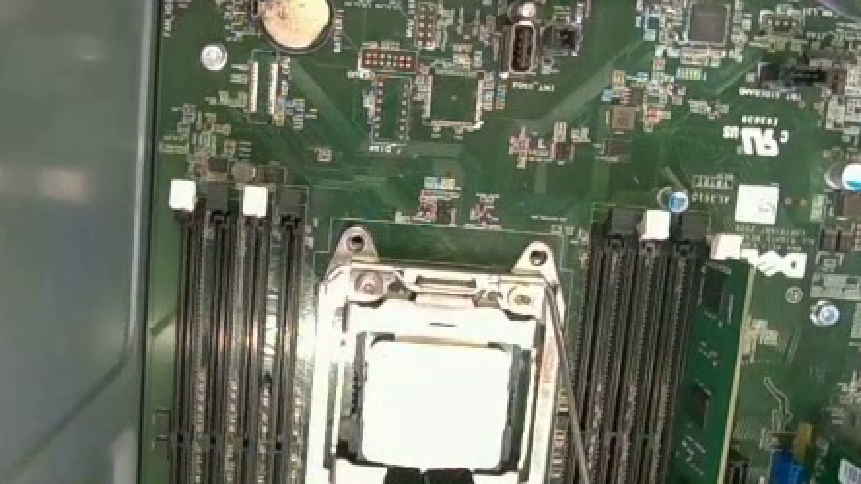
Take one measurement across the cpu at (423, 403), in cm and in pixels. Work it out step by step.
Real span ≈ 4.6 cm
Endpoints: (360, 398), (509, 411)
Span in the image = √((509 − 360)² + (411 − 398)²) = 150 px
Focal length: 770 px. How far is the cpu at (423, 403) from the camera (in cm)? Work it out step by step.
Distance from the camera = focal length × real span / span in the image = 770 × 4.6 / 150 = 23.6 cm
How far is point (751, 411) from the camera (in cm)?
24.8
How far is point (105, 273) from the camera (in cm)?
21.3
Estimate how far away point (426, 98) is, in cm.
23.4
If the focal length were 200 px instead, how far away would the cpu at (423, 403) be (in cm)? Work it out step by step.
Distance from the camera = focal length × real span / span in the image = 200 × 4.6 / 150 = 6.1 cm
